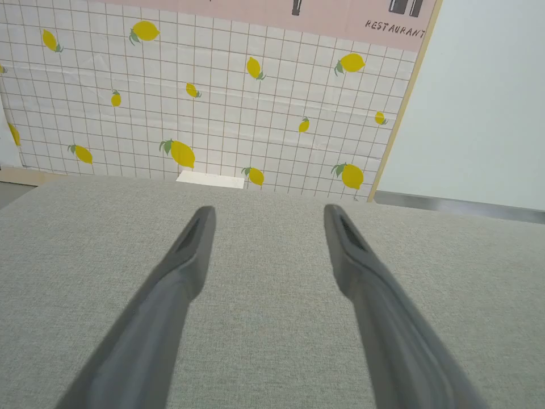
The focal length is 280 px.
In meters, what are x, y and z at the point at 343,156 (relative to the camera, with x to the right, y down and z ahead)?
(0.239, -0.166, 0.965)

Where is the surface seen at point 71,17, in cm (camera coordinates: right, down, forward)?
(-56.6, -52.7, 71.3)

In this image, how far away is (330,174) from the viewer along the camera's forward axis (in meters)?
1.00

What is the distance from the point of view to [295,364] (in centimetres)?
21.8

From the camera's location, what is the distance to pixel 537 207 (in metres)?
1.31

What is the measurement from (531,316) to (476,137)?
1047mm

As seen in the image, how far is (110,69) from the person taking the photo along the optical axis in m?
0.79

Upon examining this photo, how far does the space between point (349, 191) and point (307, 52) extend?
48.9cm

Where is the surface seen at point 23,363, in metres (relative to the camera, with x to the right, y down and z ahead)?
(-0.177, 0.114, 0.184)

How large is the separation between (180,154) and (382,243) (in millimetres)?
766

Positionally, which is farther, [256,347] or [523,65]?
[523,65]

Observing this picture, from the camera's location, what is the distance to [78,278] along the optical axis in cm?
25.4

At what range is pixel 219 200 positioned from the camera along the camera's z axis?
1.376 feet

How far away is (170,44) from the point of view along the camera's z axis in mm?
767

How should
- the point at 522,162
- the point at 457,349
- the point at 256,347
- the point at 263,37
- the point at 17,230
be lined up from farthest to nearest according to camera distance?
the point at 522,162, the point at 263,37, the point at 17,230, the point at 457,349, the point at 256,347

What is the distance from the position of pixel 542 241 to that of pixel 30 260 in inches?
27.93

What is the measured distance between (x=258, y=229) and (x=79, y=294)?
20.4cm

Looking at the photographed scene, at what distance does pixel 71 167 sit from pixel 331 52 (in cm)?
95.9

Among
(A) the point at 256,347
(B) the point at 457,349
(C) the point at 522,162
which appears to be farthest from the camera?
(C) the point at 522,162

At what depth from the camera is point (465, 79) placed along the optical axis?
3.276 ft

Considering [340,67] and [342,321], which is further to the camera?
[340,67]

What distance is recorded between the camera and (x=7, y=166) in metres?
0.95

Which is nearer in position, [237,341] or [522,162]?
[237,341]
